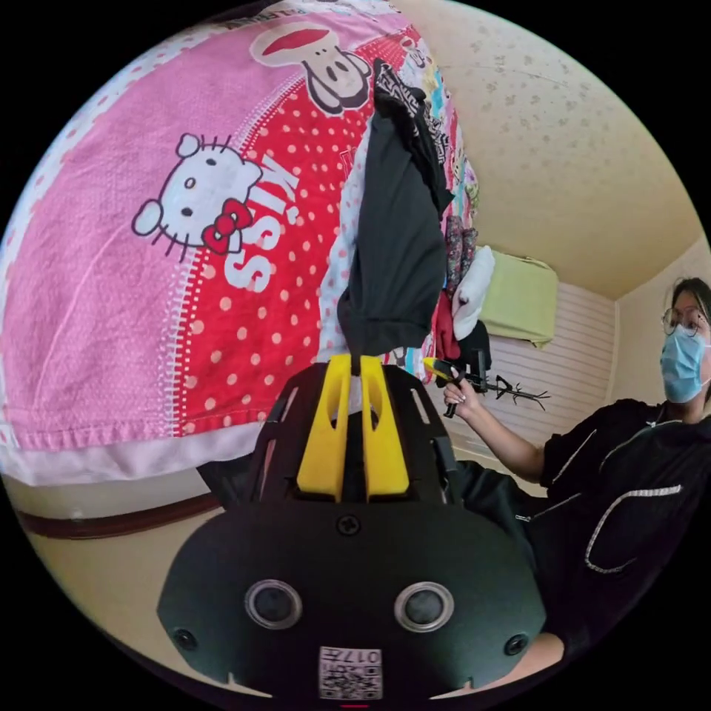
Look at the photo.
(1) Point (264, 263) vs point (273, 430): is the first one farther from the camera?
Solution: yes
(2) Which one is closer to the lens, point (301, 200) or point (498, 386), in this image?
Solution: Point (301, 200) is in front.
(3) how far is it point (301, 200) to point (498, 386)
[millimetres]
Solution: Best guess: 2822 millimeters.
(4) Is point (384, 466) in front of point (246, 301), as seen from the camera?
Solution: yes
